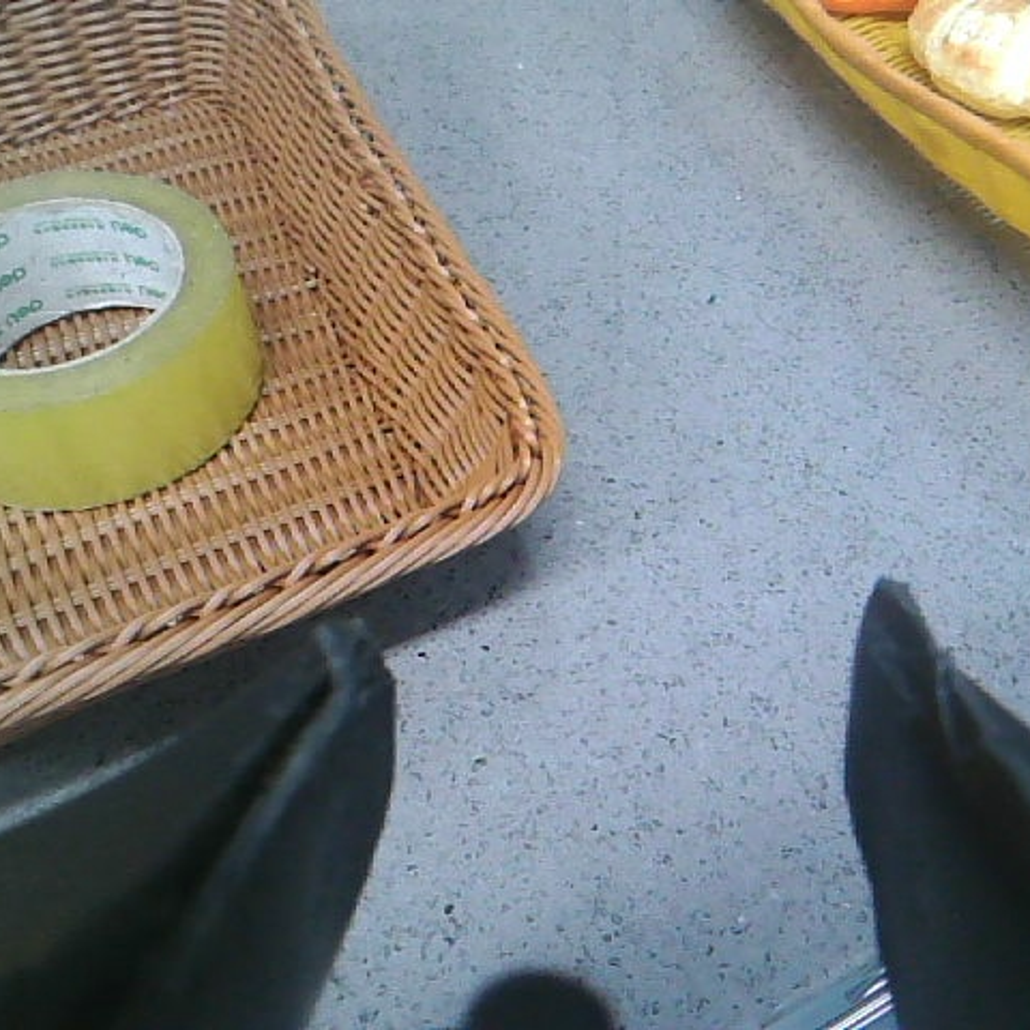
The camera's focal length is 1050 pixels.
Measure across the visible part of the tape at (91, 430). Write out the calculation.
Actual size ≈ 11.5 cm
Edges: (108, 174), (108, 501)
Size in pixels = 501 - 174 = 327 px
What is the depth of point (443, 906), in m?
0.289
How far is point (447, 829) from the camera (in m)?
0.302
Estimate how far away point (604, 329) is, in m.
0.429
